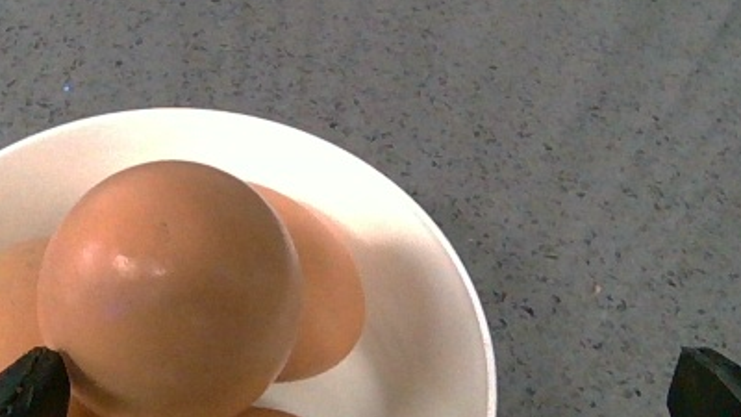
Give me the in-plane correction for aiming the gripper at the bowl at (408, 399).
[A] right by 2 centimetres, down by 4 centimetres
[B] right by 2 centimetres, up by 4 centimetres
A
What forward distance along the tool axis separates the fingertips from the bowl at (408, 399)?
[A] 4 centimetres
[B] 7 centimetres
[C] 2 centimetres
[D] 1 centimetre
A
